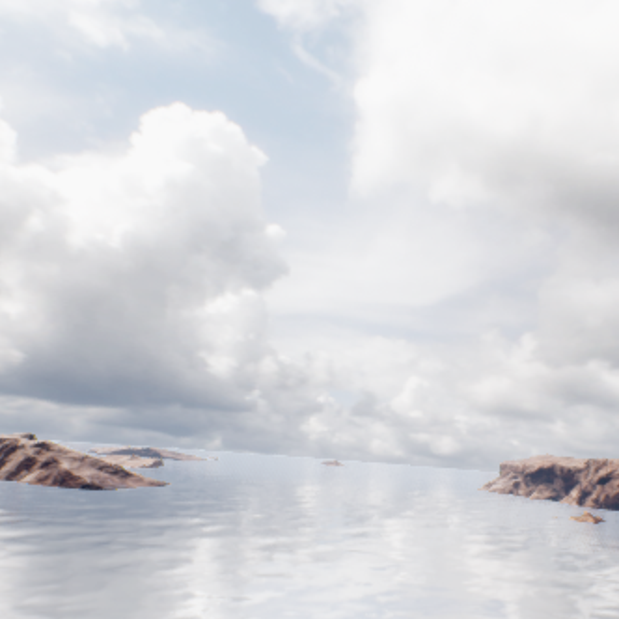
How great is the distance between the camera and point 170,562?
62.2m

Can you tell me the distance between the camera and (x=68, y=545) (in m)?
69.1

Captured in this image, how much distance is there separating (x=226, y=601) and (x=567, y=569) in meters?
44.1

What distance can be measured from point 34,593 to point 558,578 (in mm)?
52455

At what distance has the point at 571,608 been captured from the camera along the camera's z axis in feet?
159

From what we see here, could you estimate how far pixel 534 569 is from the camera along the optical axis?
65625mm

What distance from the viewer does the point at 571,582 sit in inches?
2334

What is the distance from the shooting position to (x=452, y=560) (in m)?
69.7

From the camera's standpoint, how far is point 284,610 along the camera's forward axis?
149 feet

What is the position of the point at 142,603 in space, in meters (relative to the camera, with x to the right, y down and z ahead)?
(-12.98, 23.74, 46.56)

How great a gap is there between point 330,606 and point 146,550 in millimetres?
28782

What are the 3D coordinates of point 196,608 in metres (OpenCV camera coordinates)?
(-8.69, 23.93, 45.42)

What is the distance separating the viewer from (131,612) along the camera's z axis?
1734 inches

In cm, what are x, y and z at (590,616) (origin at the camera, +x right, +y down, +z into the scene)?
(2494, 2749, 4603)

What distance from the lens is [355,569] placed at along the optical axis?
6187cm
